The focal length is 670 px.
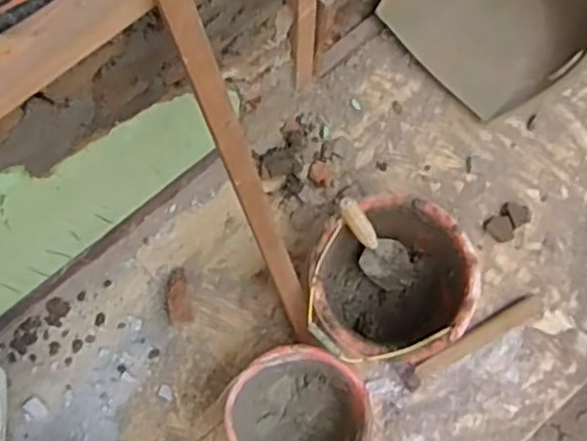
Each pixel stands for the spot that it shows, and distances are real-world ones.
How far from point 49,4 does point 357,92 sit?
0.883 metres

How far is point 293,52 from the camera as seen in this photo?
1.240m

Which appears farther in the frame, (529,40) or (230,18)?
(529,40)

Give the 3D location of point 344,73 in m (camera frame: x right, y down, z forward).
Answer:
(0.115, -0.336, 1.537)

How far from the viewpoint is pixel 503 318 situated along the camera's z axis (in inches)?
55.45

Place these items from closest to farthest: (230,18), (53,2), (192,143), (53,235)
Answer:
(53,2)
(230,18)
(53,235)
(192,143)

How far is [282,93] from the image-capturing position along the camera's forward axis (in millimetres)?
1385

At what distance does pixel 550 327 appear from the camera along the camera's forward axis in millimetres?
1403

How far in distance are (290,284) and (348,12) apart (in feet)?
2.423

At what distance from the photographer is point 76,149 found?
99.4 cm

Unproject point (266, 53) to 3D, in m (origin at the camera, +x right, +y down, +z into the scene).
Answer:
(-0.047, -0.293, 1.176)

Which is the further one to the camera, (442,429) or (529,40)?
(529,40)

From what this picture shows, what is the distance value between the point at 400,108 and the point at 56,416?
994mm

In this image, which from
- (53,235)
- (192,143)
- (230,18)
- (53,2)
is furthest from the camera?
(192,143)

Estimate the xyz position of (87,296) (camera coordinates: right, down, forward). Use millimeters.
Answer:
(-438, 162, 1410)

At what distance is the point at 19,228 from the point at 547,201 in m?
1.068

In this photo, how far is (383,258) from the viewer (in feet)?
4.394

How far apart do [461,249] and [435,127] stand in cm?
37.6

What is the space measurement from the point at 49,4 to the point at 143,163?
0.480m

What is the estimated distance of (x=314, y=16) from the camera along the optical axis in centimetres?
116.9

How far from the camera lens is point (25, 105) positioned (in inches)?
32.69

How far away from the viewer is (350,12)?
1.602m

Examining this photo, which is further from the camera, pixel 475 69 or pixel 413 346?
pixel 475 69
